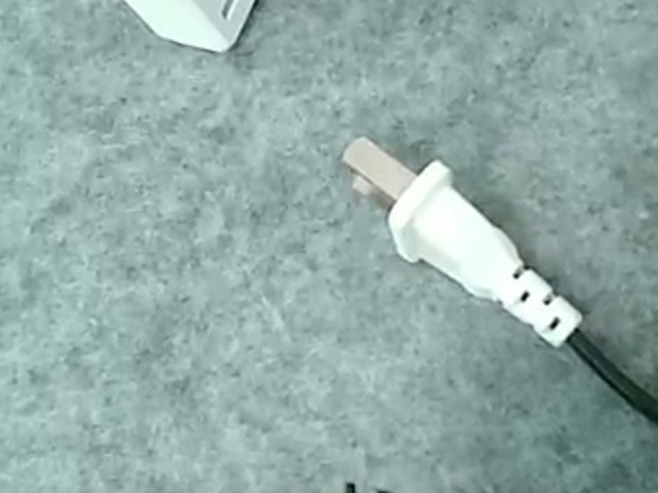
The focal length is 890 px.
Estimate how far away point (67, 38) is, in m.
0.168
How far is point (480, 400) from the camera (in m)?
0.149
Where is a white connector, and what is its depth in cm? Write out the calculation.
Position in the image: (437, 225)
Endpoints: (358, 139), (540, 338)
Span in pixels = √((540 − 358)² + (338 − 139)²) = 270 px
Real span ≈ 4.4 cm
Depth = focal length × real span / span in pixels = 890 × 4.4 / 270 = 14.5 cm
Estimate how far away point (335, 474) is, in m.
0.151
